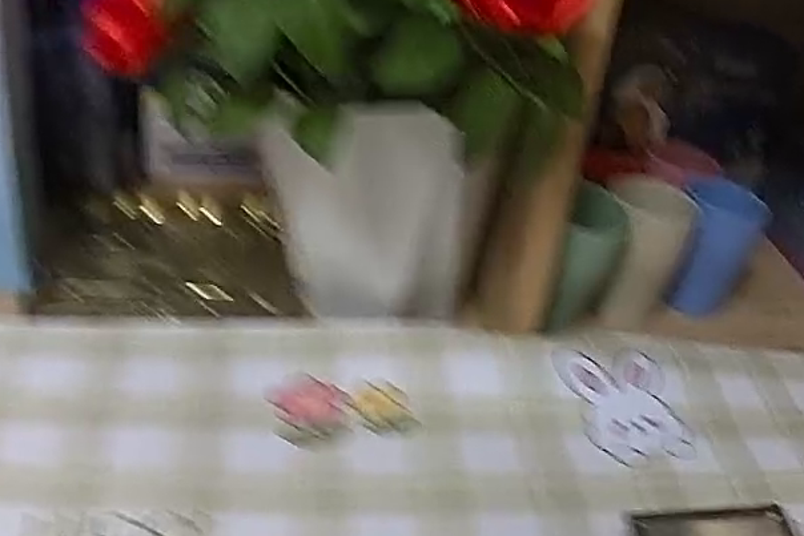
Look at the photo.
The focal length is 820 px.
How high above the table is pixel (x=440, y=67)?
Its height is 199 mm.
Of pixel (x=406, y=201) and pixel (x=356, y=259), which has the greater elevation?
Pixel (x=406, y=201) is higher.
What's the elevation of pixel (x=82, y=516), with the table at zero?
It's 0 mm up.
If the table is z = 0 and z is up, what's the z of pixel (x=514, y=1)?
It's 243 mm up.
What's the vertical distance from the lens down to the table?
It's 319 mm up.
